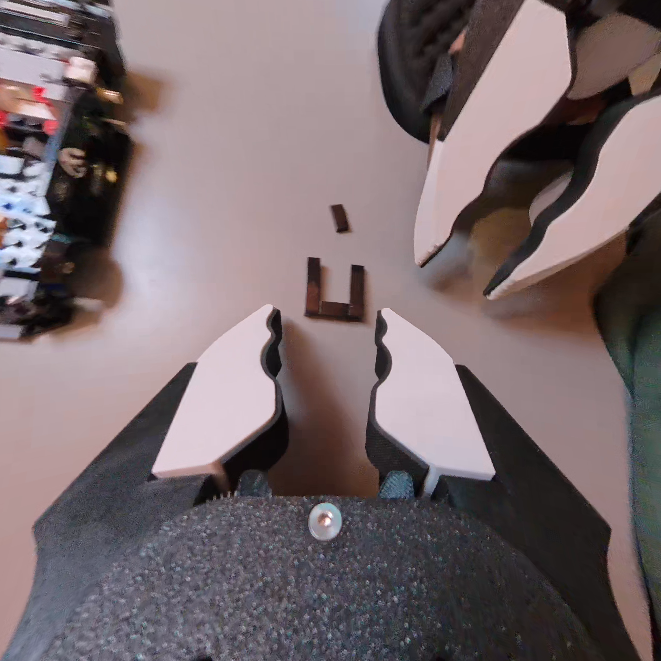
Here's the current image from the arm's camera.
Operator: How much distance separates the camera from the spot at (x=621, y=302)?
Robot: Around 6.6 inches
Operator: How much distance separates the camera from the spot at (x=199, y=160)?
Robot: Around 6.3 inches
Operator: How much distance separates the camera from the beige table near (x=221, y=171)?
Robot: Around 6.3 inches
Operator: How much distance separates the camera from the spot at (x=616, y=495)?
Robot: Around 6.4 inches
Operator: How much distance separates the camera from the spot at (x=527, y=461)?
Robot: Around 2.5 inches
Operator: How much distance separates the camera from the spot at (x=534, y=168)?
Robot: Around 7.7 inches
